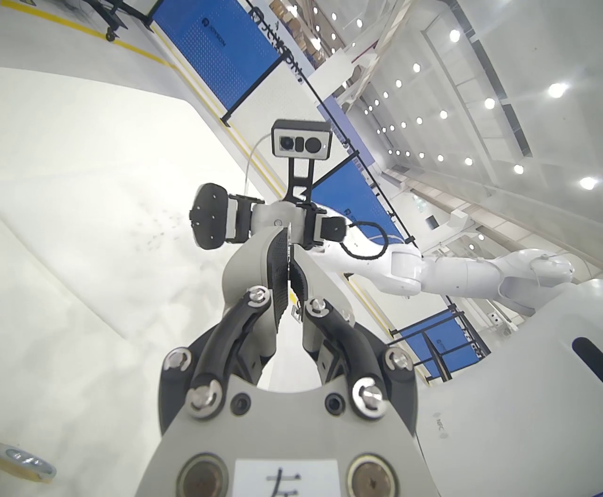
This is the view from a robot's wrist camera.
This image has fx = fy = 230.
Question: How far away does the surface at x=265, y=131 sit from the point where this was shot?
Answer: Somewhere near 297 cm.

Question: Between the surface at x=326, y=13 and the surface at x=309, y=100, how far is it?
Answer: The distance is about 658 cm.

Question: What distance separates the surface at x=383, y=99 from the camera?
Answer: 706 cm or so.

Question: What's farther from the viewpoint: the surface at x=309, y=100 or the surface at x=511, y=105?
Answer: The surface at x=511, y=105 is the farther one.

